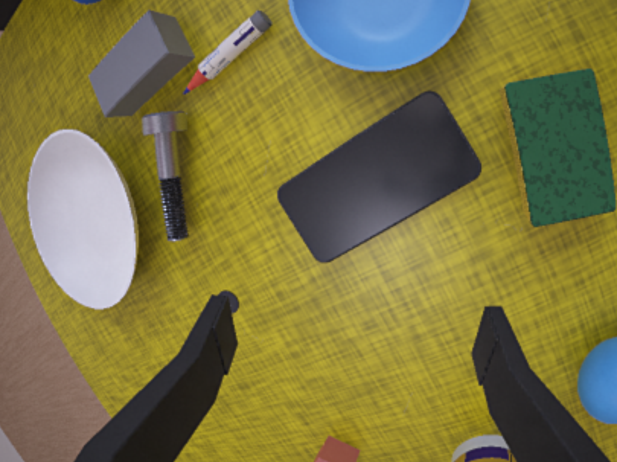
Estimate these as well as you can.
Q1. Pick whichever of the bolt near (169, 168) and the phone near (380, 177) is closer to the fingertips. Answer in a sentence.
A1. Of the two candidates, the bolt near (169, 168) and the phone near (380, 177), the one nearest the TCP is the phone.

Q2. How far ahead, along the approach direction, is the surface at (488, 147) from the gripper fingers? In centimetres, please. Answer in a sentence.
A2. The forward distance from the fingertips along the approach axis to the surface at (488, 147) is 15.5 centimetres.

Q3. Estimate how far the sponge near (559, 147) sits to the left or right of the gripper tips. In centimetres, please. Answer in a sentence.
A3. The left/right displacement of the sponge near (559, 147) relative to the tool tip is 11.9 centimetres to the right.

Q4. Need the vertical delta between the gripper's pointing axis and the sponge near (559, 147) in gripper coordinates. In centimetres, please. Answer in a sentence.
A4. The gripper's vertical error to the sponge near (559, 147), expressed in its own frame, is 3.4 centimetres up.

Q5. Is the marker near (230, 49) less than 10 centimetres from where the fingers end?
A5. nope

